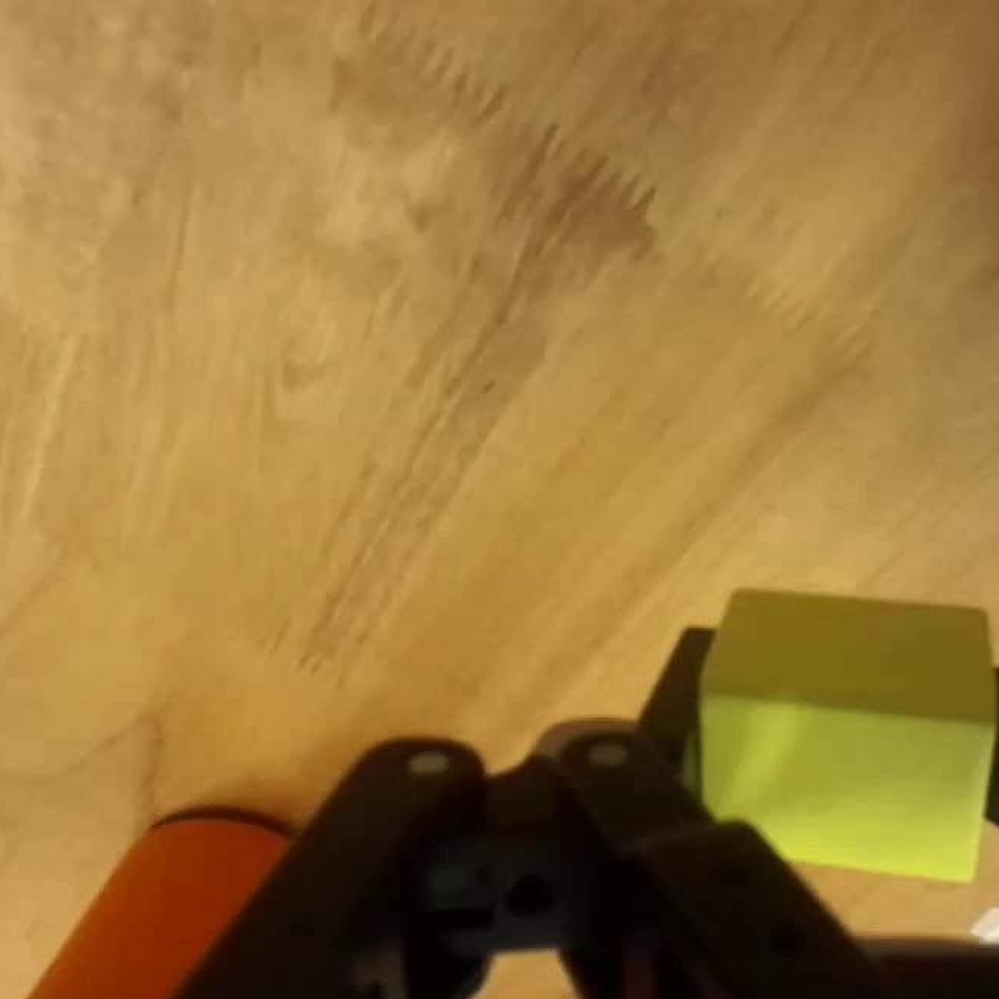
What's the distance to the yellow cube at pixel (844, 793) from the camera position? Approximately 14 cm
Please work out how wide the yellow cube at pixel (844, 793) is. Approximately 3 cm
